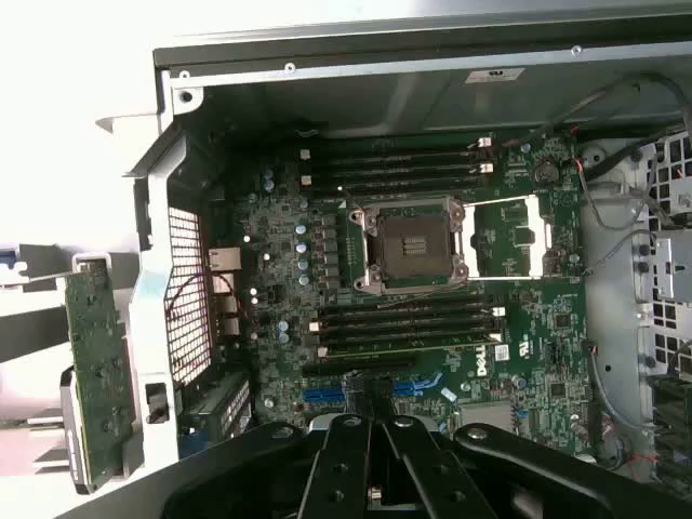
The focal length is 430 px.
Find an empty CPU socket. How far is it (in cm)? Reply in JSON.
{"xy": [411, 243], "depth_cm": 35.1}
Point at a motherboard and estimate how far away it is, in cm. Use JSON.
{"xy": [433, 325], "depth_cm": 35.2}
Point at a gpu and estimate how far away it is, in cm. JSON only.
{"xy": [101, 369], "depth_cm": 30.8}
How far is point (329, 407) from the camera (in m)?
0.35
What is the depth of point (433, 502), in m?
0.07
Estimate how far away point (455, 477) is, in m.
0.08
